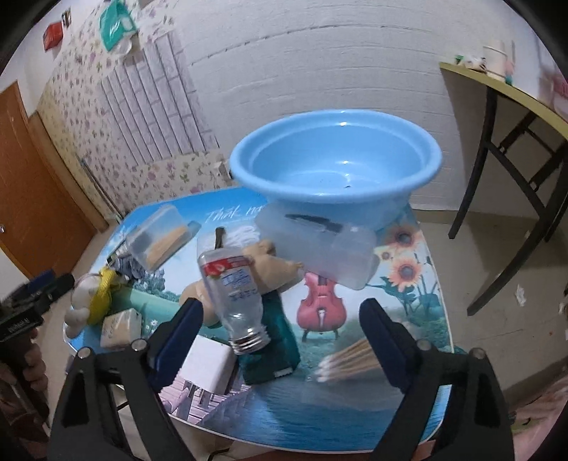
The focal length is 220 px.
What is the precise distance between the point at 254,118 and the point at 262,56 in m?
0.253

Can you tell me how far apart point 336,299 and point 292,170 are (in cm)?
22.0

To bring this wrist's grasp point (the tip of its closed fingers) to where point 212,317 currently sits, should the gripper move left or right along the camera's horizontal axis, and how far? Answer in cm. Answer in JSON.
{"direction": "left", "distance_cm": 6.4}

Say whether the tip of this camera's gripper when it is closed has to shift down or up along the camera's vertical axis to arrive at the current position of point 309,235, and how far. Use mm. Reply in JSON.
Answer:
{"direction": "up", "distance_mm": 39}

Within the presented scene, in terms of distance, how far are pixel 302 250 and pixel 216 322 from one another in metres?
0.108

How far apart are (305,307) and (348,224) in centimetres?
8.7

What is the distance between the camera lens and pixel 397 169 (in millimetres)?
271

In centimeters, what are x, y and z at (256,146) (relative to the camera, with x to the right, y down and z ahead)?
(-3.6, -13.2, 29.1)

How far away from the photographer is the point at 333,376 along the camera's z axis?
5.21 inches

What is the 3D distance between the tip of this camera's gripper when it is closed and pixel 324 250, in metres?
0.064

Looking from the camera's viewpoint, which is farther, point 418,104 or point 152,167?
point 152,167

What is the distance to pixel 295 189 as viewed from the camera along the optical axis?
166mm

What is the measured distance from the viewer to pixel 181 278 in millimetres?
258

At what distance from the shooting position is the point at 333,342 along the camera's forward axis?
0.557ft

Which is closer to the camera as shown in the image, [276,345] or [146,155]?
[276,345]

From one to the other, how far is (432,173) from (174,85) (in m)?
0.943

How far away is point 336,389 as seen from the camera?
0.140 meters

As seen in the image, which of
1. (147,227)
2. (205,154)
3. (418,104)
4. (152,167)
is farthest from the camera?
(152,167)

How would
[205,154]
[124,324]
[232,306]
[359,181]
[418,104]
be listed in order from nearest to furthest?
[232,306]
[124,324]
[359,181]
[418,104]
[205,154]

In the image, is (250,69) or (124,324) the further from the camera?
(250,69)

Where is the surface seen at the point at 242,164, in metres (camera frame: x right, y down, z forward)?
(-0.043, -0.083, 0.232)

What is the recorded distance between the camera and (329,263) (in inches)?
7.33

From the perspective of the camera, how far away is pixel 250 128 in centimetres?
76.5

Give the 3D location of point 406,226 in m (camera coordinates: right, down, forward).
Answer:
(0.154, -0.015, 0.238)

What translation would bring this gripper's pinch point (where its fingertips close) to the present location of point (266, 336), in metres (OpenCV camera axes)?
(-0.012, 0.039, 0.027)

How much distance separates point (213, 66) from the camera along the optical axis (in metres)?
0.574

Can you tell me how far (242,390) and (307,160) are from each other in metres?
0.329
